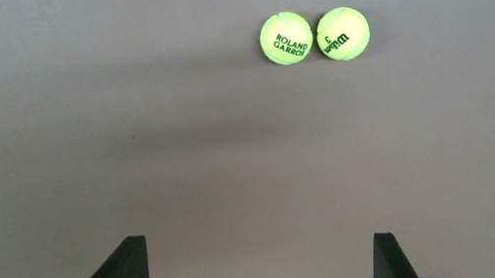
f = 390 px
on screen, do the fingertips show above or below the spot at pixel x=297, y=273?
Above.
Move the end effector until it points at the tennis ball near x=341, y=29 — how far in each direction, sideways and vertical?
8cm right and 11cm up.
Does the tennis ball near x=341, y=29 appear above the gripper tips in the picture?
Yes.
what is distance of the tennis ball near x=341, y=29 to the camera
About 47cm.
